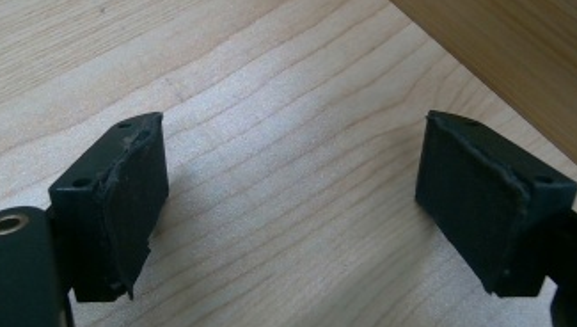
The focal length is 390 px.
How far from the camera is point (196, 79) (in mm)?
116

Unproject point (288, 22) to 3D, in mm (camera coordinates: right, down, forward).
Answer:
(0, -47, 127)

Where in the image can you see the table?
[265,114]

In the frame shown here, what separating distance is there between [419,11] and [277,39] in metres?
0.047

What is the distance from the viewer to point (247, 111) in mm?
113

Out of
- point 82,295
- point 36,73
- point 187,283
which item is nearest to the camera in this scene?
point 82,295

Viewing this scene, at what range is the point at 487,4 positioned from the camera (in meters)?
0.105

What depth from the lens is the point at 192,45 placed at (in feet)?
0.398

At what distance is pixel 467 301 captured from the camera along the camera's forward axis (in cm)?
9.5

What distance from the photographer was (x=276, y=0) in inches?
5.14

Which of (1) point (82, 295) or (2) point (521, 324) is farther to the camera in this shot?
(2) point (521, 324)

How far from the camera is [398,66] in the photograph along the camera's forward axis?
0.400ft

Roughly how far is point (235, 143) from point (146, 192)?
0.113ft

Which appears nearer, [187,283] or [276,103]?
[187,283]

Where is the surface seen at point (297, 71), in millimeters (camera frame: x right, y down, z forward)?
(3, -28, 119)

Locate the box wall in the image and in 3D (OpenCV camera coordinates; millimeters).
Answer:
[529, 25], at (61, -35, 99)

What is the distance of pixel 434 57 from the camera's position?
124mm

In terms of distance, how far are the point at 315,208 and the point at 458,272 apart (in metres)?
0.038

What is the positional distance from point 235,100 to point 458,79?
6.9 cm
